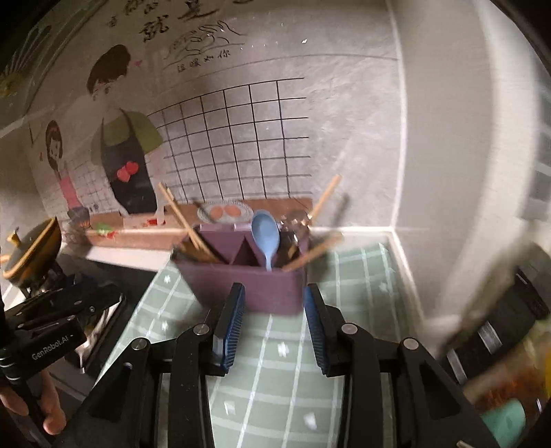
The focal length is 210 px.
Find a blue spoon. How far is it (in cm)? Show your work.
Location: (264, 229)
Edge pixels: (255, 243), (279, 235)
Apparent span = sqrt((279 - 255)^2 + (243 - 235)^2) = 25 px
Physical span ≈ 3.4 cm
Depth = focal length * physical span / apparent span = 210 * 3.4 / 25 = 28.6 cm
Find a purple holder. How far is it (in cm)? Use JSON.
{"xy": [276, 291], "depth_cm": 26.3}
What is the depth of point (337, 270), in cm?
35.3
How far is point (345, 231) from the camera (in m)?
0.363
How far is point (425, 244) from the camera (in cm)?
21.5
